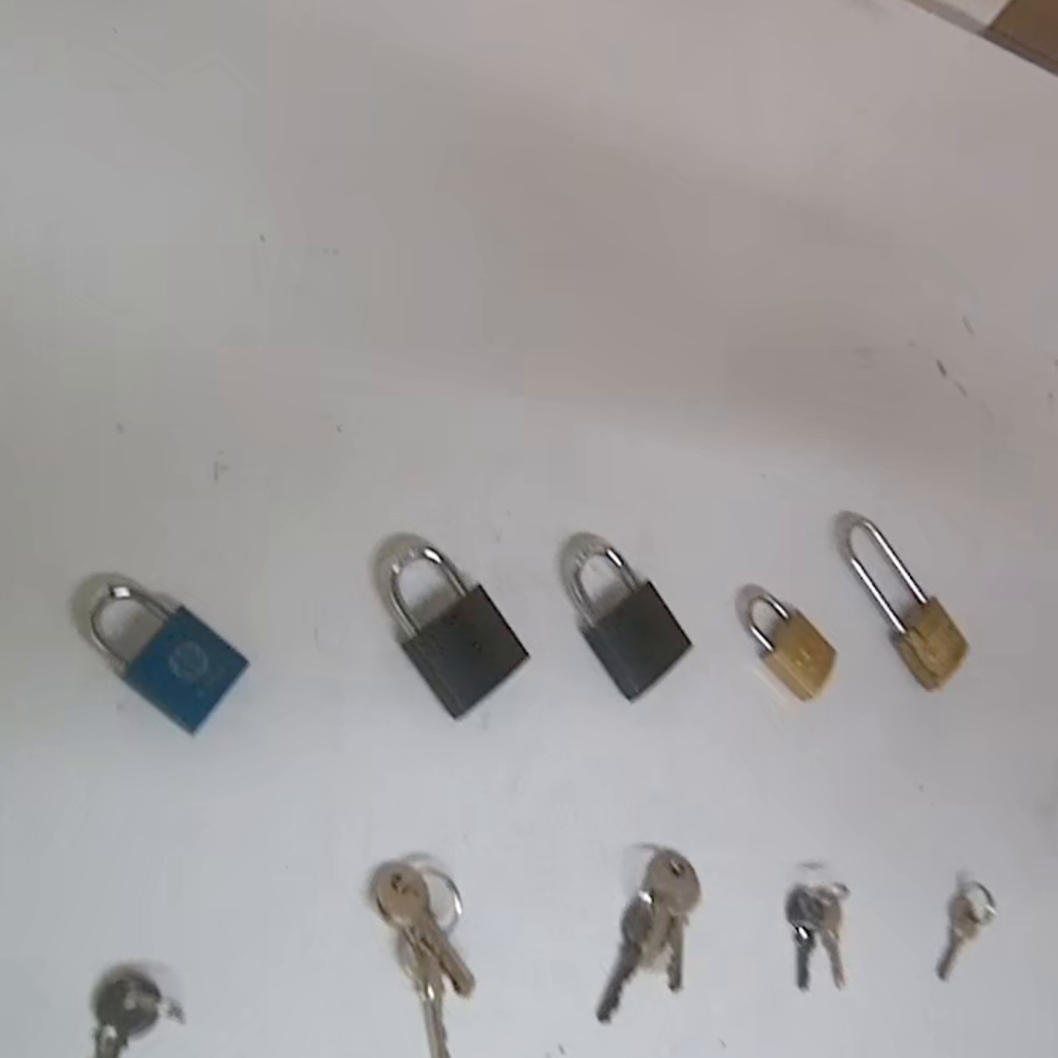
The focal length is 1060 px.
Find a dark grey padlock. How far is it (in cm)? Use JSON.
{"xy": [463, 649], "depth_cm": 33.3}
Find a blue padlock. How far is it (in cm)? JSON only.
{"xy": [186, 669], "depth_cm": 28.9}
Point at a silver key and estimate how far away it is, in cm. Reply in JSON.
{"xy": [123, 1001], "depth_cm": 26.7}
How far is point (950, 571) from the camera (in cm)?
47.7
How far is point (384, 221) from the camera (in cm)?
37.1
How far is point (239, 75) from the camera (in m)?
0.357
